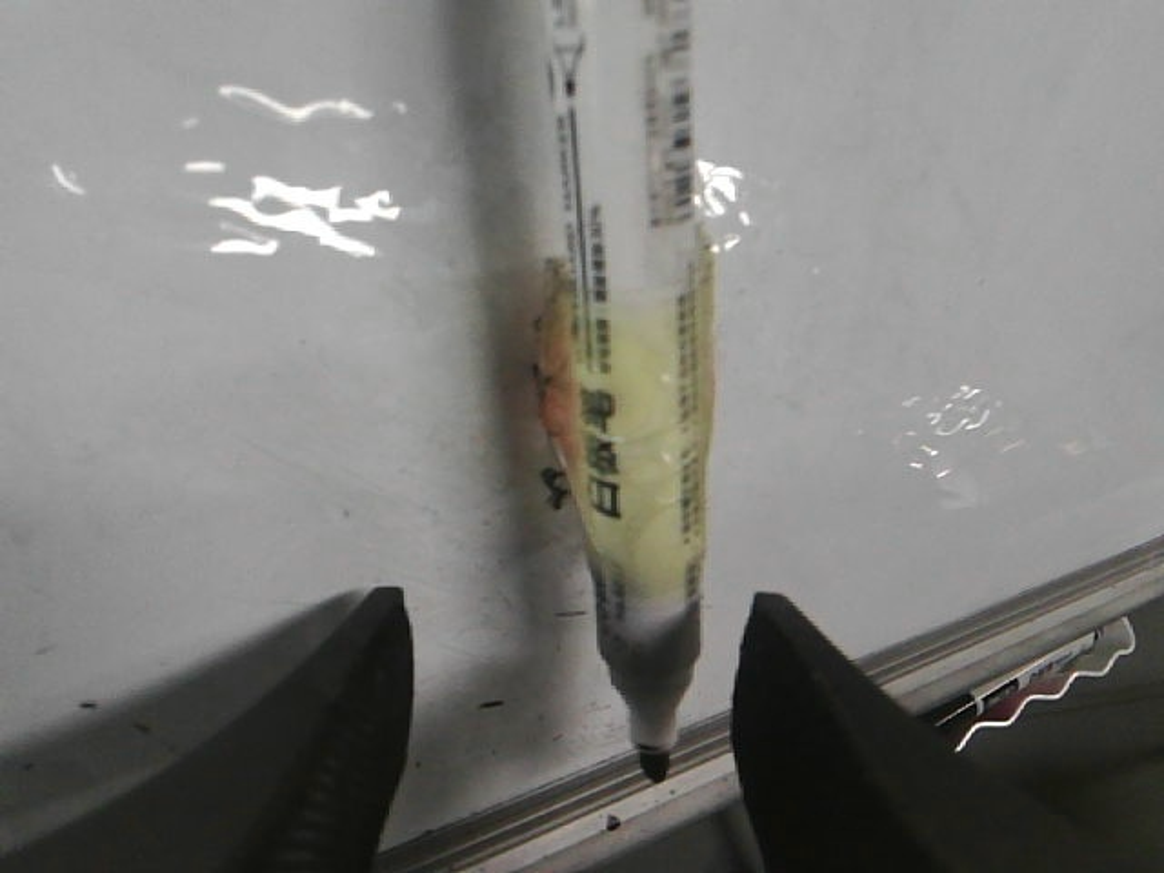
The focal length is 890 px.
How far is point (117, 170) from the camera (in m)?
0.084
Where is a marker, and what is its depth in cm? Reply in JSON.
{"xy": [637, 364], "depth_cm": 10.4}
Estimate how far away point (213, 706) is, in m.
0.109
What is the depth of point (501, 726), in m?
0.137
